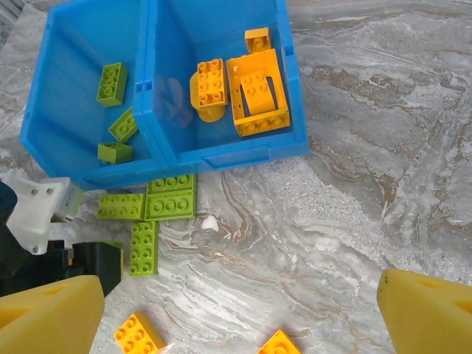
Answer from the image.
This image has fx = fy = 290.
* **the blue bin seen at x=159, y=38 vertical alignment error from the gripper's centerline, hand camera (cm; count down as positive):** -7.6
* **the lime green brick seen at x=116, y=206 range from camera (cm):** 36.2
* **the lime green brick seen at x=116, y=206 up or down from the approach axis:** down
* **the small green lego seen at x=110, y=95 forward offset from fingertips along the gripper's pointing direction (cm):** 36.8
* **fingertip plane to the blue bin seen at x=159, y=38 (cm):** 28.3
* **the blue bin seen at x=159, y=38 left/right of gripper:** left
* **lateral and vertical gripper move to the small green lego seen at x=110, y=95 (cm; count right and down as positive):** [-18.7, 0.0]
